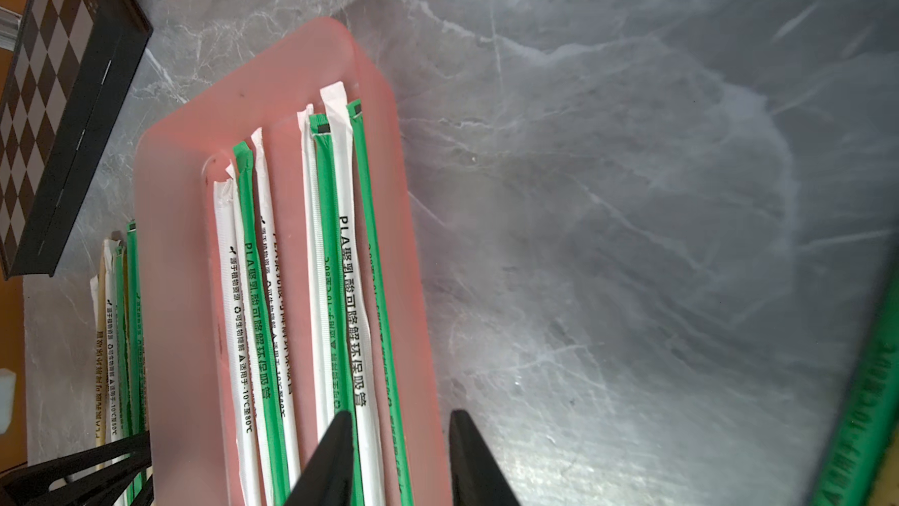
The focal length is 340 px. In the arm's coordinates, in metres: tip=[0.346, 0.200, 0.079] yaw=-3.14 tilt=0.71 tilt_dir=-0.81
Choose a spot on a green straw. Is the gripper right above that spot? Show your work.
Green straw: at (389, 365)
Going straight down, the gripper lands at: (478, 363)
Error right in the image: about -0.034 m
Error up in the image: about -0.001 m
Image right, in the arm's axes = (cos(yaw), sin(yaw)) = (cos(-3.14), sin(-3.14)) = (-1.000, -0.002)
Image up, in the arm's axes = (-sin(yaw), cos(yaw)) = (0.002, -1.000)
Move = error right * image right + error up * image up = -0.034 * (-1.000, -0.002) + (-0.001) * (0.002, -1.000) = (0.034, 0.001) m
New position = tip + move = (0.346, 0.200) + (0.034, 0.001) = (0.380, 0.201) m
Distance to move = sqrt(0.034^2 + 0.001^2) = 0.034 m
Lined up (within 0.02 m)? 0.034 >= 0.02, so no
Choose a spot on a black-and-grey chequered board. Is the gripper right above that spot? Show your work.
Black-and-grey chequered board: at (57, 27)
Going straight down, the gripper lands at: (478, 363)
Error right in the image: about -0.375 m
Error up in the image: about 0.229 m
Image right, in the arm's axes = (cos(yaw), sin(yaw)) = (cos(-3.14), sin(-3.14)) = (-1.000, -0.002)
Image up, in the arm's axes = (-sin(yaw), cos(yaw)) = (0.002, -1.000)
Move = error right * image right + error up * image up = -0.375 * (-1.000, -0.002) + 0.229 * (0.002, -1.000) = (0.375, -0.228) m
New position = tip + move = (0.346, 0.200) + (0.375, -0.228) = (0.721, -0.028) m
Distance to move = sqrt(0.375^2 + (-0.228)^2) = 0.439 m
Lined up (within 0.02 m)? 0.439 >= 0.02, so no
